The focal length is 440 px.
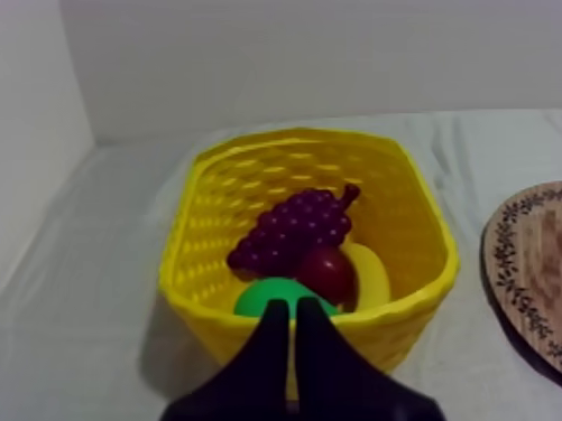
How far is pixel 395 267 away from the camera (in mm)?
357

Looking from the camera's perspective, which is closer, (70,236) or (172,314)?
(172,314)

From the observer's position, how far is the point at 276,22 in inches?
24.20

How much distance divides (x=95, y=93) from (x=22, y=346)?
0.466 metres

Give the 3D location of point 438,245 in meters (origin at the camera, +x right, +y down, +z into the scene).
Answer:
(0.106, 0.024, 0.281)

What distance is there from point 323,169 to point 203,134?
0.331 meters

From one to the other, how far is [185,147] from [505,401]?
1.880ft

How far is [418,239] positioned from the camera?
12.70 inches

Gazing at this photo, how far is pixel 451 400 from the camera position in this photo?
0.279 meters

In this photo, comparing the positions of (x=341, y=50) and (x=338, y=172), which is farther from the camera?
(x=341, y=50)

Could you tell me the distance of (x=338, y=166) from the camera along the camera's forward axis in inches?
16.72

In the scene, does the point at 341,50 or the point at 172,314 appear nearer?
the point at 172,314

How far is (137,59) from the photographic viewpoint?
0.653 meters

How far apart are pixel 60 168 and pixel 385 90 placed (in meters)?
0.526

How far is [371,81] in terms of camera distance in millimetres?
654

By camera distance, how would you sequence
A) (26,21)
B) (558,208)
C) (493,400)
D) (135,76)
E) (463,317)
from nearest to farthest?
1. (493,400)
2. (463,317)
3. (558,208)
4. (26,21)
5. (135,76)

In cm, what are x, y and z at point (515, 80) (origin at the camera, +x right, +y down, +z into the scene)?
(39.2, -22.0, 62.7)

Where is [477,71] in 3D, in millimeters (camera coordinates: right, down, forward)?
(318, -227, 627)

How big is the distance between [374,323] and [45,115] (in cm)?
57.1

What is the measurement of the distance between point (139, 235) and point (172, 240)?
0.198 metres

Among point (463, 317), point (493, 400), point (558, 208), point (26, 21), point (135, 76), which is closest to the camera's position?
point (493, 400)

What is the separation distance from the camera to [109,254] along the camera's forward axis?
48.0 cm

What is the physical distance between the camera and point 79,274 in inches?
18.09
